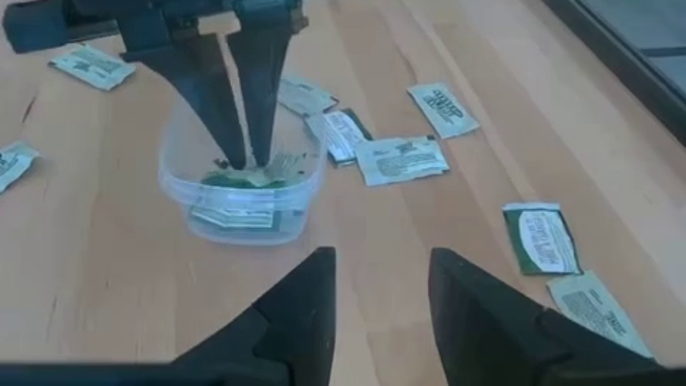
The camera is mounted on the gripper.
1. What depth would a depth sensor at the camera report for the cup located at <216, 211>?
9.5 inches
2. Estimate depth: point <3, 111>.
12.4 inches
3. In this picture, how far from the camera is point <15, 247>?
9.8 inches
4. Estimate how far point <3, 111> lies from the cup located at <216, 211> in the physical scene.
7.7 inches
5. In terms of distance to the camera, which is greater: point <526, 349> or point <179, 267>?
Point <179, 267>
